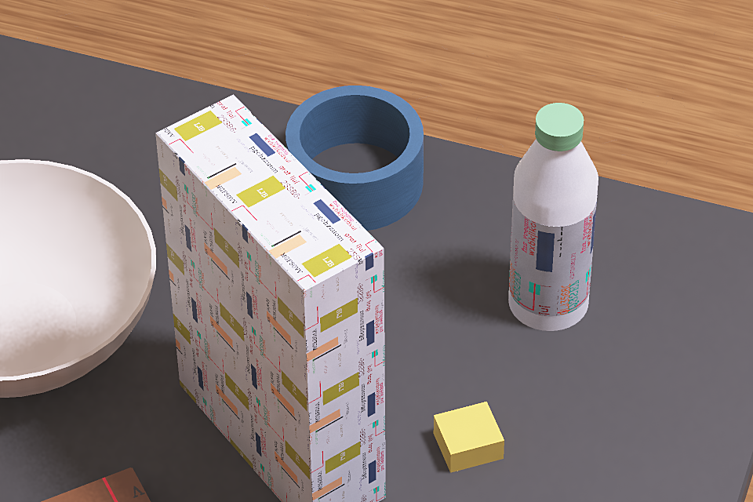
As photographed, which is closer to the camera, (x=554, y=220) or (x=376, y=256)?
(x=376, y=256)

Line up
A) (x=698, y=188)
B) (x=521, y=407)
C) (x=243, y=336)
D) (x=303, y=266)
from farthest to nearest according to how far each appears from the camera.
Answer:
(x=698, y=188), (x=521, y=407), (x=243, y=336), (x=303, y=266)

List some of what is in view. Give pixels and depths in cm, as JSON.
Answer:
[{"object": "block", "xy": [468, 437], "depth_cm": 169.1}]

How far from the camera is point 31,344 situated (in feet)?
5.789

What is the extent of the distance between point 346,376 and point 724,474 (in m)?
0.278

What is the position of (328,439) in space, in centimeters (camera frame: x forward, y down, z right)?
(159.8, 11.3, -2.9)

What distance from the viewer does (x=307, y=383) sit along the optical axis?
1548 mm

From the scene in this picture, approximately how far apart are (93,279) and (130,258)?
35 mm

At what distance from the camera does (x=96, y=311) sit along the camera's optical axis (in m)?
1.780

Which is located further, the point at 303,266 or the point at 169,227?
the point at 169,227

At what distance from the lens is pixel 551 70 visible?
2.857m

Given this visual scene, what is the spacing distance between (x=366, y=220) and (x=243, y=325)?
25.5 centimetres

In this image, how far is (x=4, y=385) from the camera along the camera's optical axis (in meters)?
1.673

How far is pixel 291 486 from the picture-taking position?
1.652m

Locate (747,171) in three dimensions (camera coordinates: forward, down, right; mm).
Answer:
(2755, -82, 383)

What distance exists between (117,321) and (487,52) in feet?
3.887

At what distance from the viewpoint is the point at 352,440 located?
1.616m

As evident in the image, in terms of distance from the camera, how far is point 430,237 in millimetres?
1832
